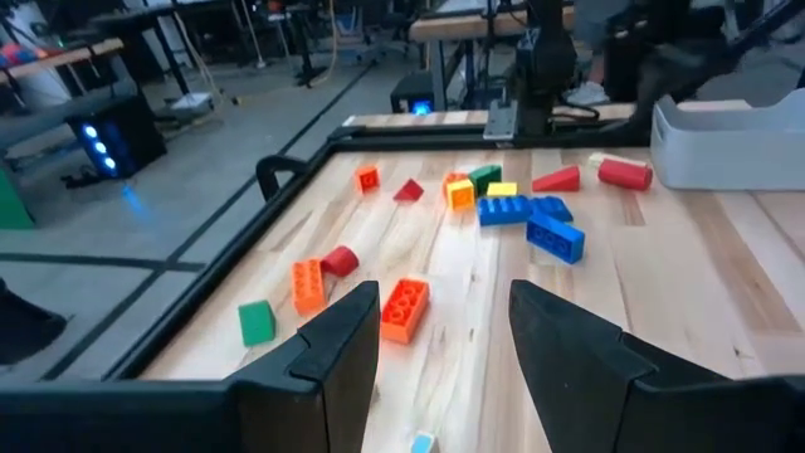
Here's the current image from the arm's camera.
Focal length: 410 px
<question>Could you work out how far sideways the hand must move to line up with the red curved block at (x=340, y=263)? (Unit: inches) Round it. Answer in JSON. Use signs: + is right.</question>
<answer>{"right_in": -3}</answer>
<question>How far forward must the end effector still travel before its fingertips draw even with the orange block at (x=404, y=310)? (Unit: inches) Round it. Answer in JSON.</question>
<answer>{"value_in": 10}</answer>
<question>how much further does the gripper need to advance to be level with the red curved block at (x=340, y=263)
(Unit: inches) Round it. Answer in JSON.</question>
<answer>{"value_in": 13}</answer>
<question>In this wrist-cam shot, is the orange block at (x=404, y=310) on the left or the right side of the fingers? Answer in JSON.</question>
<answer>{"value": "left"}</answer>
